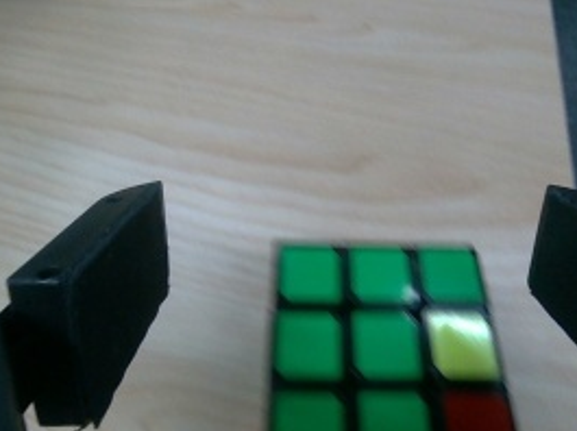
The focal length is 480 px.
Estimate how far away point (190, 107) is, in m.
0.234
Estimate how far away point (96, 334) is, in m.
0.066
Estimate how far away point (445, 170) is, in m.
0.217
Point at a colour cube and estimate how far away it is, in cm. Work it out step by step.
Location: (388, 384)
Edges: (273, 347), (495, 347)
Size in the image = 495 - 273 = 222 px
Real size ≈ 5.3 cm
Distance from the camera = focal length * real size / size in the image = 480 * 5.3 / 222 = 11.5 cm
